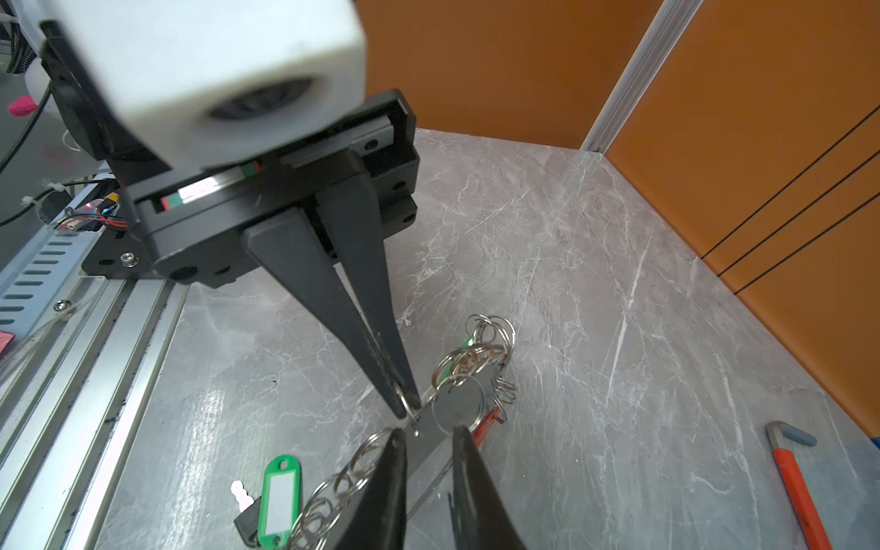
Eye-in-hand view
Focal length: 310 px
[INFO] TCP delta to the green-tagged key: left by 9 cm, down by 13 cm, forward by 5 cm
